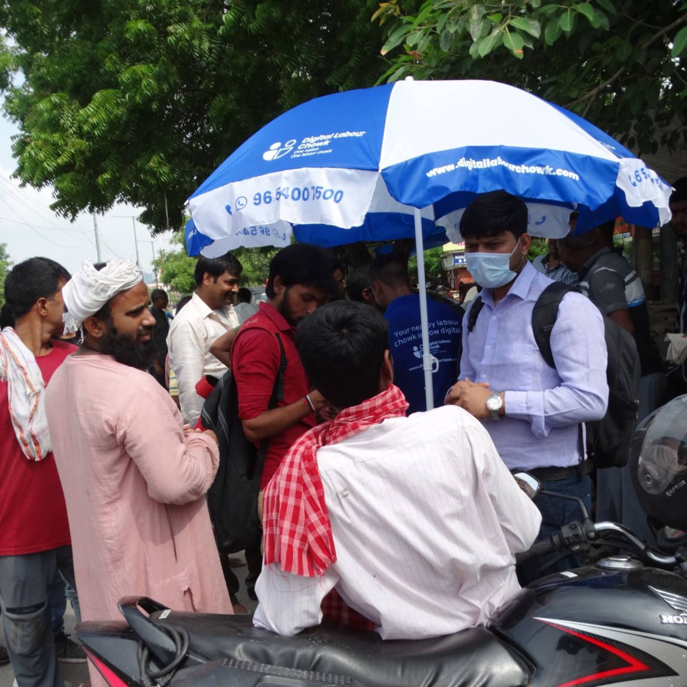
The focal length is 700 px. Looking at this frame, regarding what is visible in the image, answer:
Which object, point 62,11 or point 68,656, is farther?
point 62,11

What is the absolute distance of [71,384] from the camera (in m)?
2.34

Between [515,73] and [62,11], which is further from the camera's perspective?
[62,11]

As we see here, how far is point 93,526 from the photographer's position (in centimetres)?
235

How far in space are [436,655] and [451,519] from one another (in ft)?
1.00

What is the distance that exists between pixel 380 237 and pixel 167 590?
3066 millimetres

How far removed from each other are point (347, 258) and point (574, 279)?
541 centimetres

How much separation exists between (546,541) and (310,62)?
7.45 m

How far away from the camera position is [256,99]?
30.7ft

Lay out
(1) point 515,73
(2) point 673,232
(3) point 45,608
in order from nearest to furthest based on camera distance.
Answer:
(3) point 45,608, (1) point 515,73, (2) point 673,232

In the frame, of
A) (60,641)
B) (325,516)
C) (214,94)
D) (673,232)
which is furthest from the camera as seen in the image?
(214,94)

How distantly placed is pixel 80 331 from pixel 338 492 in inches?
56.1

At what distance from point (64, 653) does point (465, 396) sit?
2.87 meters

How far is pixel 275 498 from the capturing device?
5.41 ft

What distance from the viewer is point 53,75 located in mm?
9969

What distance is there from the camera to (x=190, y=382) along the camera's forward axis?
4449 mm

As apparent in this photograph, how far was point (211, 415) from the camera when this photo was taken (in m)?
3.17

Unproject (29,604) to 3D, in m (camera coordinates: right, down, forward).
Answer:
(-1.37, 1.14, 3.04)

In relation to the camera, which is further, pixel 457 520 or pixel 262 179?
pixel 262 179

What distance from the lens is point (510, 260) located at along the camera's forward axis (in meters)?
2.66

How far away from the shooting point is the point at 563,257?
14.8 ft

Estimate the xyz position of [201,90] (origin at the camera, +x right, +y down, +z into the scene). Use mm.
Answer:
(-1956, -3479, 9594)

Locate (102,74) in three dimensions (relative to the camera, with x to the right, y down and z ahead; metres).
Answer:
(-3.38, -3.77, 9.79)
